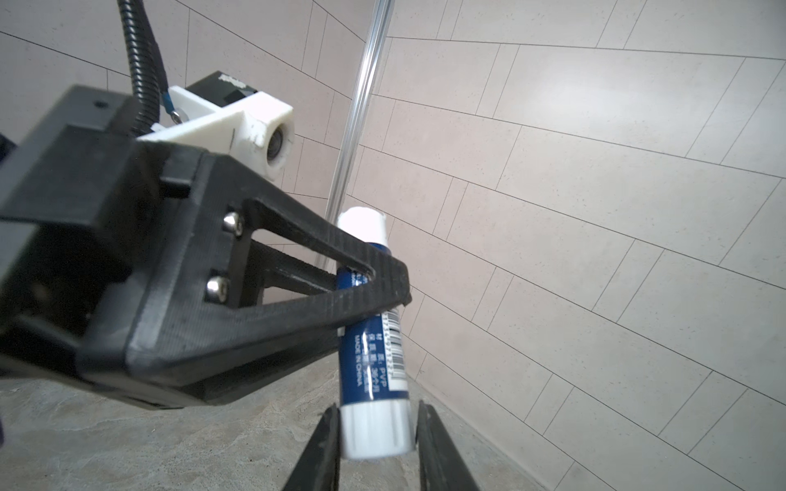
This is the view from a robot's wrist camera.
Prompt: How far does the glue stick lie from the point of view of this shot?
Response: ~84 millimeters

